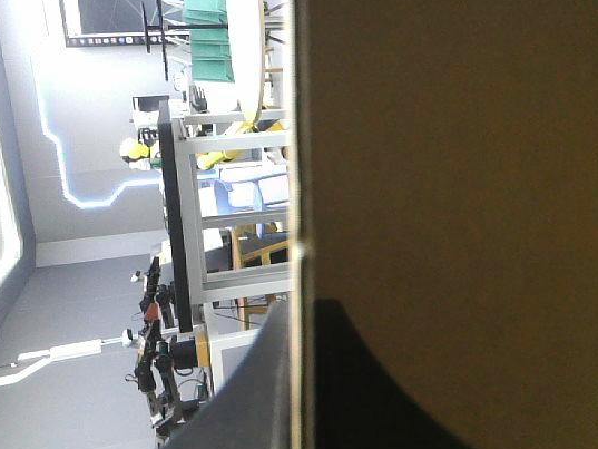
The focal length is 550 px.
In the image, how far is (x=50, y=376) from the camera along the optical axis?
3763mm

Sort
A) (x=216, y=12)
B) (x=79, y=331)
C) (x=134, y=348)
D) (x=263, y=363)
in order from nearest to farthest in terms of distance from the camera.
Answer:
(x=263, y=363)
(x=134, y=348)
(x=216, y=12)
(x=79, y=331)

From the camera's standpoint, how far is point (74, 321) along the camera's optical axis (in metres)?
4.642

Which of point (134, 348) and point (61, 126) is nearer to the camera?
point (134, 348)

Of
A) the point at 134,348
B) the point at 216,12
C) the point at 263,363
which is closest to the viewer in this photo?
the point at 263,363

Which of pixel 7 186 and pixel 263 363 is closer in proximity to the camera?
pixel 263 363

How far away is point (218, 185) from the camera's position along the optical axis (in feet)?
15.832

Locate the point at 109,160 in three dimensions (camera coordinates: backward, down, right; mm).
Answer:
(-5419, -627, -1858)

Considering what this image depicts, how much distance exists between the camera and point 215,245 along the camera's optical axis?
474.5 centimetres

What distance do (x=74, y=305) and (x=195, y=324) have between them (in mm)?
3220

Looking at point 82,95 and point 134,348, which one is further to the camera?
point 82,95

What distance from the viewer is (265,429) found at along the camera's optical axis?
0.072 meters

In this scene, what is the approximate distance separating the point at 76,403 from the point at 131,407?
359mm

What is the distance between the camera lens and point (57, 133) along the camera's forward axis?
524.5 centimetres

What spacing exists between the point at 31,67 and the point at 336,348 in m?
5.684

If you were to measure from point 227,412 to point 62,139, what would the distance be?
5.722m

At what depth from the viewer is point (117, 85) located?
520.2cm

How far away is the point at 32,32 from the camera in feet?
16.181

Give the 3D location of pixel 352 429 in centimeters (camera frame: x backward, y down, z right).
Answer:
(-7.2, 2.6, 0.7)

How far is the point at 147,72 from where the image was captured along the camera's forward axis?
5218 mm

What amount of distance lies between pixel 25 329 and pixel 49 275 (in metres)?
0.846

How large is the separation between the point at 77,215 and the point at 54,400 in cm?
241.0

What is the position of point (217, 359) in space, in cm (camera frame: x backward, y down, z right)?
(-212.6, 51.0, -30.8)
